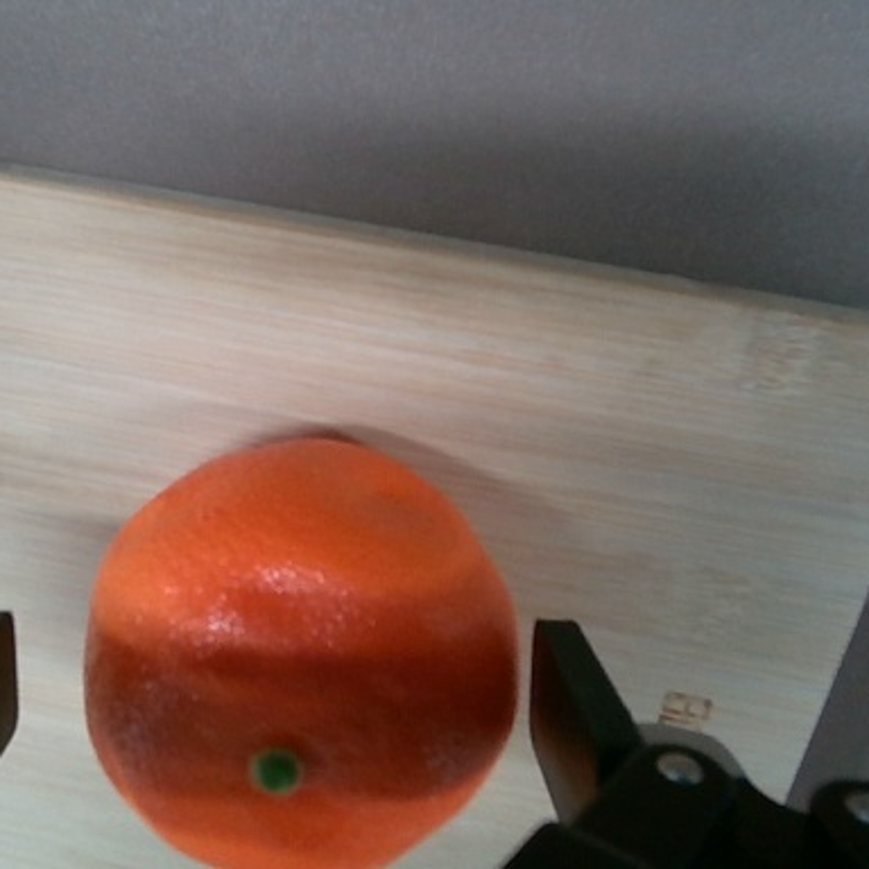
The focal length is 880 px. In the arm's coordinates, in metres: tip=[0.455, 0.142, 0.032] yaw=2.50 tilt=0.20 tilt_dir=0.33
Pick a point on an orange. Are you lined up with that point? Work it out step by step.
Orange: at (304, 650)
Spot straight below the gripper: (275, 667)
Offset right in the image ≈ 0.010 m
Offset up in the image ≈ 0.025 m
Image right, in the arm's axes = (cos(yaw), sin(yaw)) = (cos(2.50), sin(2.50)) = (-0.801, 0.598)
Image up, in the arm's axes = (-sin(yaw), cos(yaw)) = (-0.598, -0.801)
Move = offset right · image right + offset up · image up = 0.010 · (-0.801, 0.598) + 0.025 · (-0.598, -0.801) = (-0.023, -0.014) m
New position = tip + move = (0.455, 0.142) + (-0.023, -0.014) = (0.432, 0.128) m
Length of the move = √((-0.023)² + (-0.014)²) = 0.027 m
Lined up (within 0.02 m)? 0.027 ≥ 0.02, so no
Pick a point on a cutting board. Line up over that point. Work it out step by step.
Cutting board: at (279, 351)
Spot straight below the gripper: (275, 667)
Offset right in the image ≈ -0.001 m
Offset up in the image ≈ 0.055 m
Image right, in the arm's axes = (cos(yaw), sin(yaw)) = (cos(2.50), sin(2.50)) = (-0.801, 0.598)
Image up, in the arm's axes = (-sin(yaw), cos(yaw)) = (-0.598, -0.801)
Move = offset right · image right + offset up · image up = -0.001 · (-0.801, 0.598) + 0.055 · (-0.598, -0.801) = (-0.032, -0.045) m
New position = tip + move = (0.455, 0.142) + (-0.032, -0.045) = (0.423, 0.097) m
Length of the move = √((-0.032)² + (-0.045)²) = 0.055 m
Lined up before the move (within 0.02 m)? 0.055 ≥ 0.02, so no
